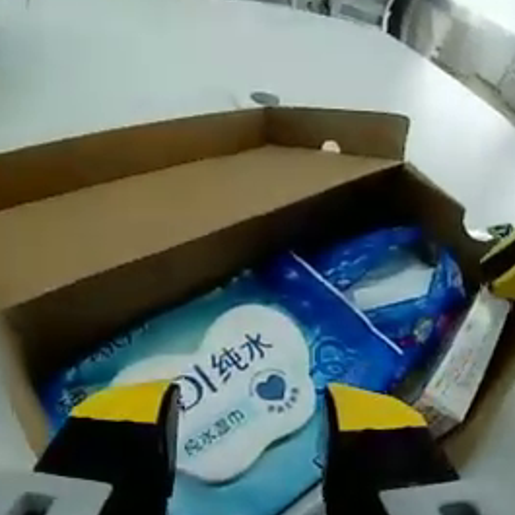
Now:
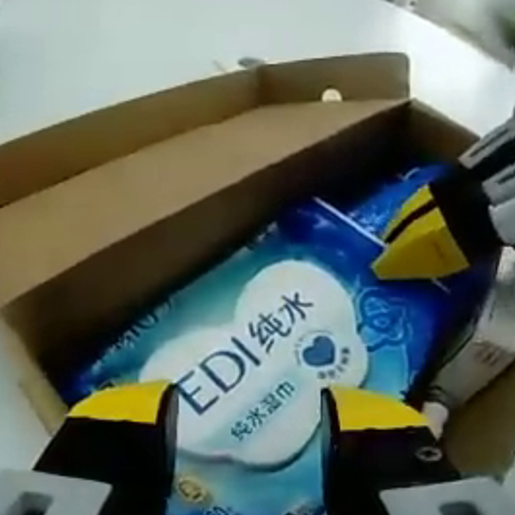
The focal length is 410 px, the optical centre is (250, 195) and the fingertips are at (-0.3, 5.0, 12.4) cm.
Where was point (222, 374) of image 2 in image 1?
[183, 395]
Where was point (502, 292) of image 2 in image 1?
[456, 359]
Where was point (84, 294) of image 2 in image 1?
[73, 308]
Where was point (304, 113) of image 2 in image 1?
[303, 161]
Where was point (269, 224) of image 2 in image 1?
[245, 269]
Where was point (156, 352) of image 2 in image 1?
[126, 369]
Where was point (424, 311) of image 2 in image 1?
[375, 366]
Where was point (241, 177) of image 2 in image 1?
[243, 219]
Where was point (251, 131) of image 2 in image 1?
[247, 174]
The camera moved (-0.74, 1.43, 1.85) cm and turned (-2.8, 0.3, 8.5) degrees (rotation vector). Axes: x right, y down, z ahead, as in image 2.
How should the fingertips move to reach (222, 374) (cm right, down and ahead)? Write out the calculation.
Match in image 1: (183, 395)
Lens distortion: too large to triangulate
Depth by eye ≈ 15.9 cm
Right of the camera ≈ -1.2 cm
Down from the camera ≈ 7.5 cm
Offset = (right, down, depth) - fingertips = (-1.2, 7.5, 15.9) - (-0.3, 5.0, 12.4) = (-0.9, 2.5, 3.5) cm
Between the fingers? no
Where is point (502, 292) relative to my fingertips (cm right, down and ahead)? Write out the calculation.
Match in image 1: (456, 359)
Lens distortion: too large to triangulate
Depth by eye ≈ 17.9 cm
Right of the camera ≈ 13.1 cm
Down from the camera ≈ 5.0 cm
Offset = (right, down, depth) - fingertips = (13.1, 5.0, 17.9) - (-0.3, 5.0, 12.4) = (13.4, 0.0, 5.5) cm
Between the fingers? no
